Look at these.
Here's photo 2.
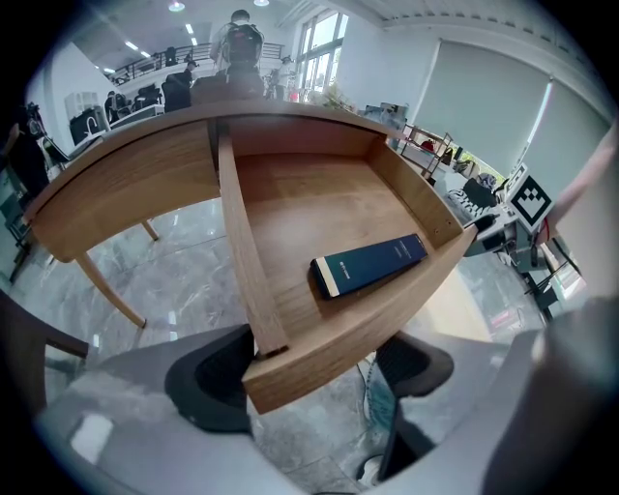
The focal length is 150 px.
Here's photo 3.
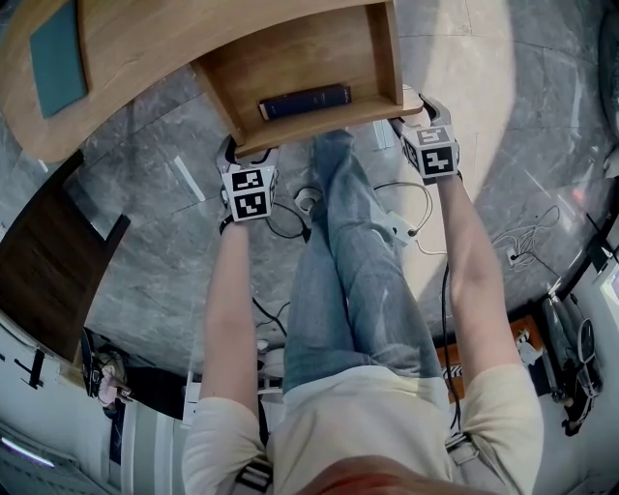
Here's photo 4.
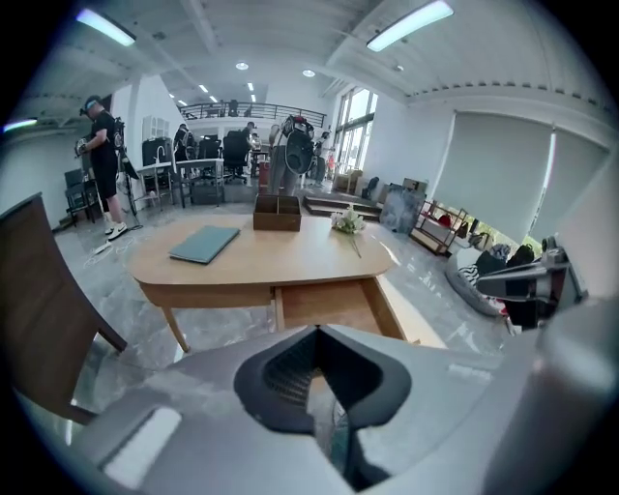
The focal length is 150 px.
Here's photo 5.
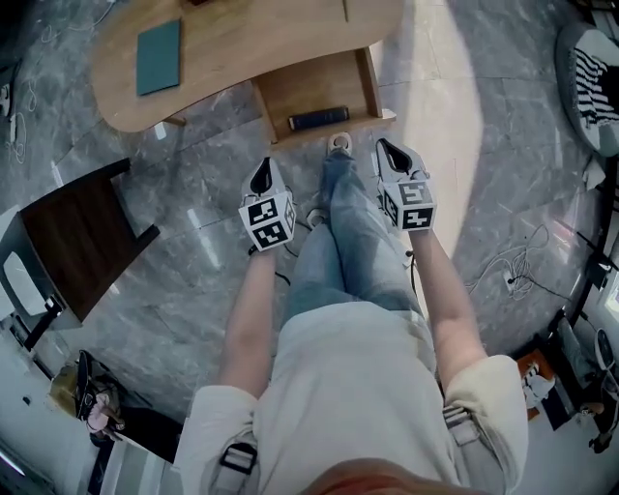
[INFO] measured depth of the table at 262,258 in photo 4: 41 cm
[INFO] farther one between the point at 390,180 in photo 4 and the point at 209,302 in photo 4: the point at 390,180 in photo 4
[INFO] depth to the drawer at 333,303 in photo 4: 45 cm
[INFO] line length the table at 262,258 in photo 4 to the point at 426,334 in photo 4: 105 cm
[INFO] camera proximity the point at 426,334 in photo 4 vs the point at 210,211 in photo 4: the point at 426,334 in photo 4
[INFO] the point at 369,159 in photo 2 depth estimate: 31 cm
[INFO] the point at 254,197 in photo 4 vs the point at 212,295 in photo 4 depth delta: 221 cm
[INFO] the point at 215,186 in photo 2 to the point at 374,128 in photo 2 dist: 27 cm
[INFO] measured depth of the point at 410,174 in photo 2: 25 cm
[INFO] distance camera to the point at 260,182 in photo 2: 19 cm
